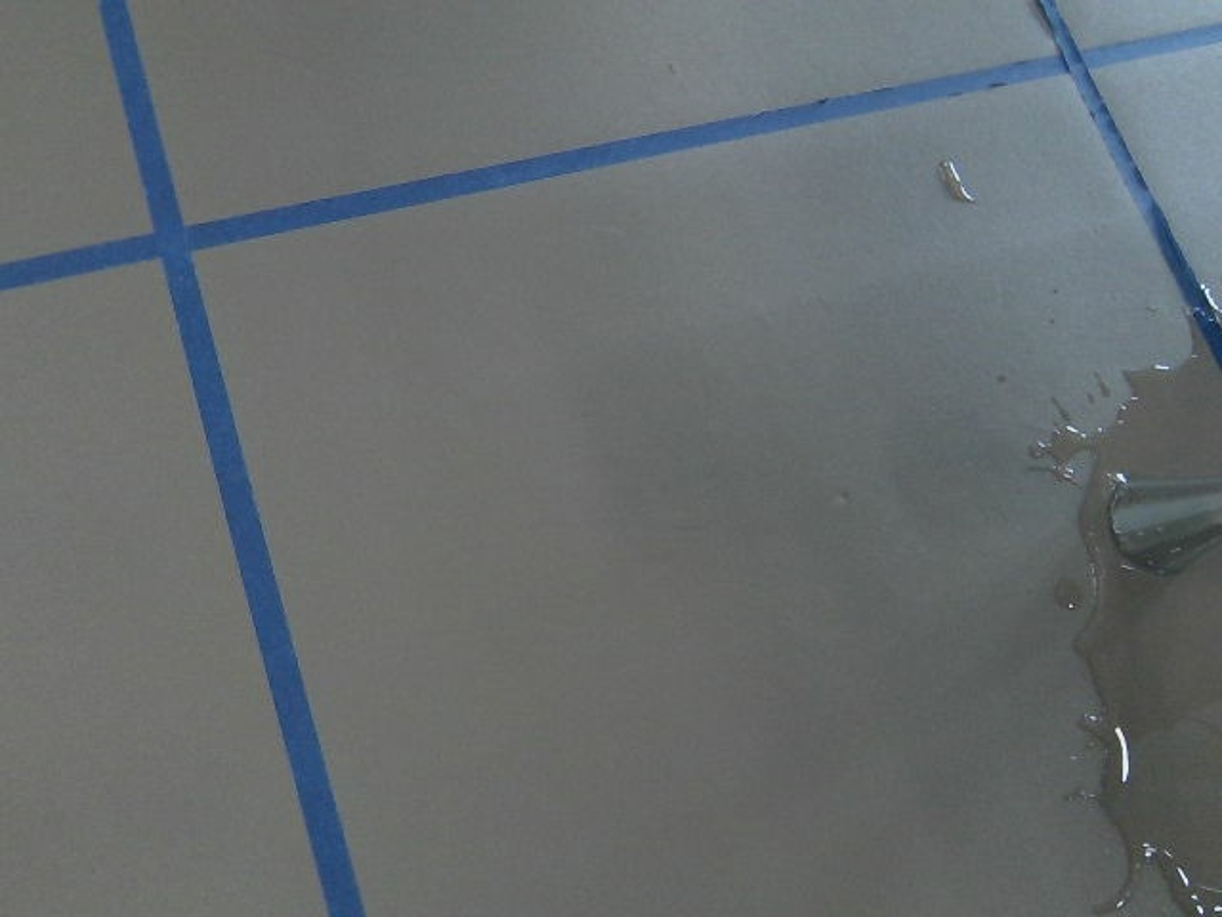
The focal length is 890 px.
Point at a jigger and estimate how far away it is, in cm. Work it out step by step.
Pixel: (1165, 516)
Edges: (1164, 574), (1166, 478)
Size in pixels = √((1166 - 1164)² + (574 - 478)²) = 96 px
Actual size ≈ 4.0 cm
Depth = focal length × actual size / size in pixels = 890 × 4.0 / 96 = 37.1 cm
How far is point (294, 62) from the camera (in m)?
0.359
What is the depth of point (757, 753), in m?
0.308
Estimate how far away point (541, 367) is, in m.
0.337
